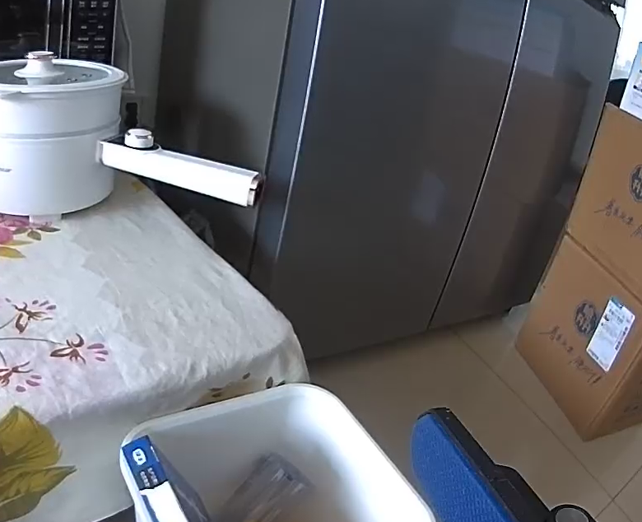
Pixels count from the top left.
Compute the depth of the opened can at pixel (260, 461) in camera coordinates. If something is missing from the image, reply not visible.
not visible
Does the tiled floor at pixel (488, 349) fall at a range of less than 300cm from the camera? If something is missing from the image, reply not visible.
yes
